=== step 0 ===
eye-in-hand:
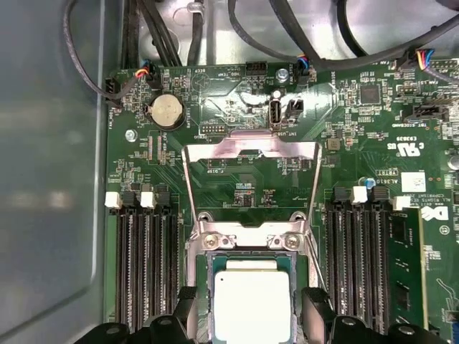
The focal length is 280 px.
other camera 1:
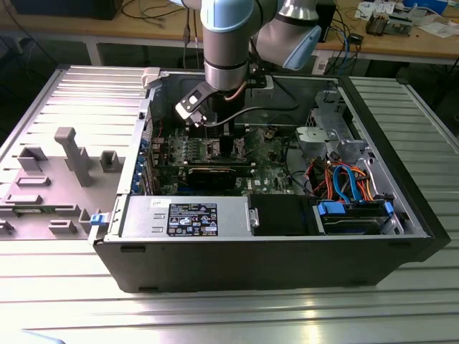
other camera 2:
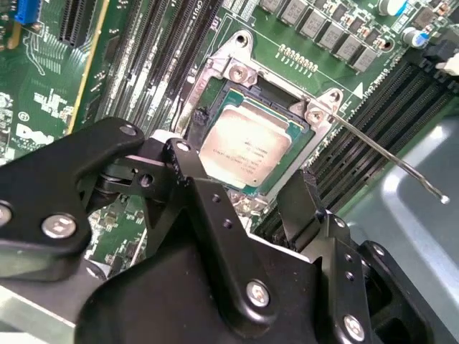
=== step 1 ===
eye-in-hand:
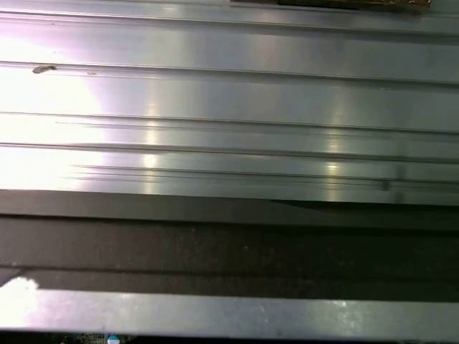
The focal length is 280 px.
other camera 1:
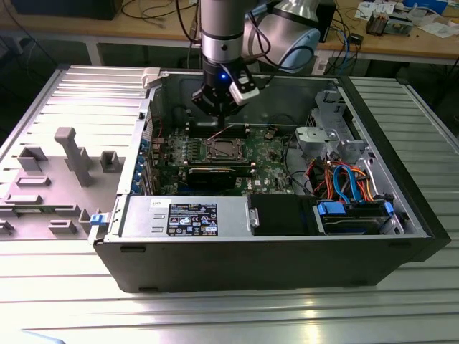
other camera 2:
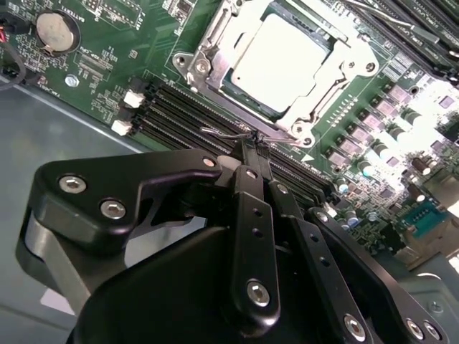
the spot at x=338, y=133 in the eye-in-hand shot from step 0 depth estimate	16.8 centimetres.
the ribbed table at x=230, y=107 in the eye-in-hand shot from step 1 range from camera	23.3 centimetres.
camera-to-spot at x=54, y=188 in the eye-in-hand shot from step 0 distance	13.5 centimetres.
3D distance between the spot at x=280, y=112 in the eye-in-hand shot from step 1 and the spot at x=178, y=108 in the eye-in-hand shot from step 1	8.3 centimetres.
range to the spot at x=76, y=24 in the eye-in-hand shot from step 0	15.2 centimetres.
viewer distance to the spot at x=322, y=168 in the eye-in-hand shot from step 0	16.6 centimetres.
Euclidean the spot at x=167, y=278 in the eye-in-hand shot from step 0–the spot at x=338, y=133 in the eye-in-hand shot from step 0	13.3 centimetres.
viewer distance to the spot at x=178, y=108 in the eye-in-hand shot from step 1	23.4 centimetres.
